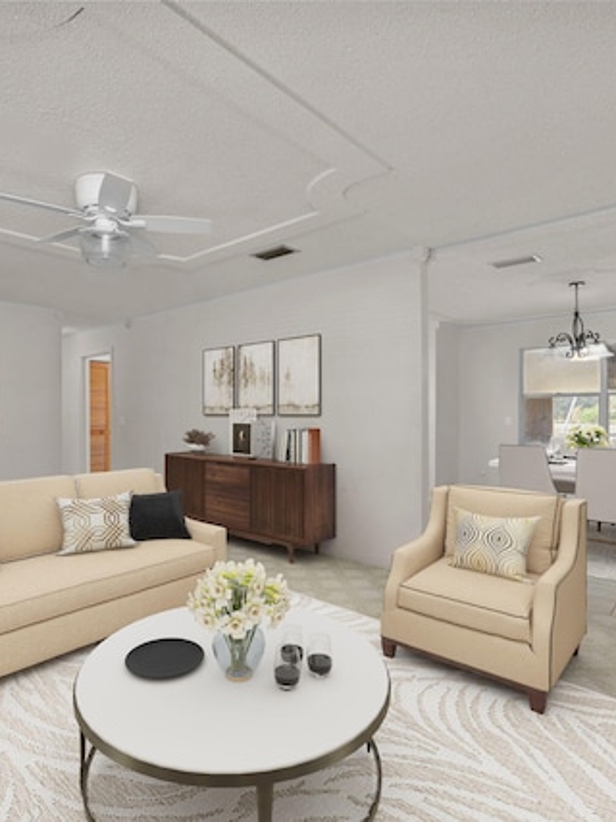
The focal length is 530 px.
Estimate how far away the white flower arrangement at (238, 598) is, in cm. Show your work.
Edge pixels: (187, 598), (291, 598)
Actual size ≈ 36.3 cm
Apparent size = 291 - 187 = 104 px
Distance from the camera = focal length · actual size / apparent size = 530 · 36.3 / 104 = 185.0 cm
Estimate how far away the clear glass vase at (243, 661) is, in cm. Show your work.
Edge pixels: (211, 647), (265, 647)
Actual size ≈ 19.1 cm
Apparent size = 265 - 211 = 54 px
Distance from the camera = focal length · actual size / apparent size = 530 · 19.1 / 54 = 187.5 cm
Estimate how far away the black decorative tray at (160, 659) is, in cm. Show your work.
Edge pixels: (125, 659), (203, 659)
Actual size ≈ 29.1 cm
Apparent size = 203 - 125 = 78 px
Distance from the camera = focal length · actual size / apparent size = 530 · 29.1 / 78 = 197.7 cm
